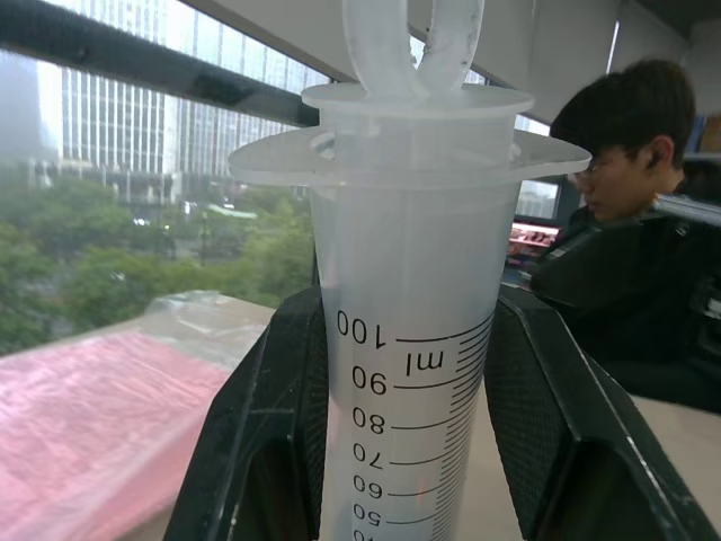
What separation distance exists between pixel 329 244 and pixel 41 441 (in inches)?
12.41

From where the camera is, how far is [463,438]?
0.09m

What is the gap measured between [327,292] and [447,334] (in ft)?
0.07

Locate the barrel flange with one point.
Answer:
(408, 140)

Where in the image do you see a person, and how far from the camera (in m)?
[631,148], 0.741 m

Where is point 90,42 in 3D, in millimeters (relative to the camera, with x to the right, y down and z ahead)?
(-344, -293, 552)

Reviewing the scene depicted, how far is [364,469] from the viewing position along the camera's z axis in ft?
0.28

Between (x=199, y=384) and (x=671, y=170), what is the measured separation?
32.33 inches

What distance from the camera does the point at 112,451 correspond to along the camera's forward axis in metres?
0.29

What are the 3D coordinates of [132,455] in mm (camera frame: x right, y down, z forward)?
(-150, 121, 285)

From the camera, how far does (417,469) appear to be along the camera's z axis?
84mm

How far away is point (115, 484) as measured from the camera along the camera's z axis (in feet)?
0.86

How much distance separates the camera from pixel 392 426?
8.0 centimetres

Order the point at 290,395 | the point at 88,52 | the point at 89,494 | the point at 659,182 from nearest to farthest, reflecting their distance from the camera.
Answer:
the point at 290,395, the point at 89,494, the point at 88,52, the point at 659,182

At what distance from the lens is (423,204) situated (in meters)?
0.07

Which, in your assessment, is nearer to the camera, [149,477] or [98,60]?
[149,477]

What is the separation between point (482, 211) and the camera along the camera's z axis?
0.07 meters

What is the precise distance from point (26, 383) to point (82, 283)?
0.54m

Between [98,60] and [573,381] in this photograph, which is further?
[98,60]
